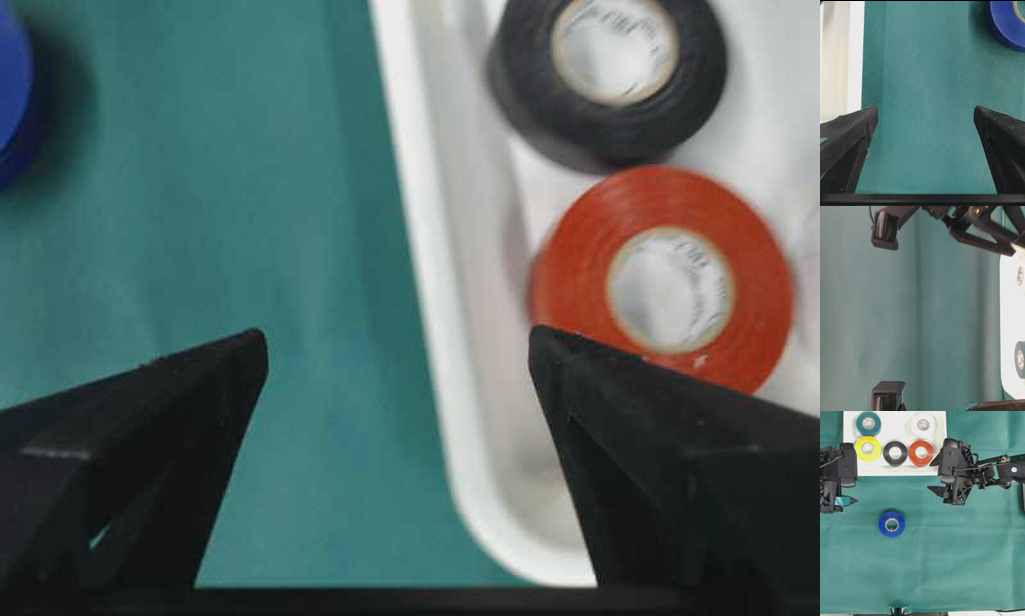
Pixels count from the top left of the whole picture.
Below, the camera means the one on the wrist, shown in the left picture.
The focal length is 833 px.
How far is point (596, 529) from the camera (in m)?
0.122
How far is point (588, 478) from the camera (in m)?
0.127
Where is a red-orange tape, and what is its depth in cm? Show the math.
Pixel: (577, 275)
Edges: (553, 228), (793, 306)
Span in pixels = sqrt((793 - 553)^2 + (306 - 228)^2) = 252 px
Physical span: about 7.4 cm
Distance from the camera = focal length * physical span / span in pixels = 833 * 7.4 / 252 = 24.5 cm
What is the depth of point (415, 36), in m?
0.223
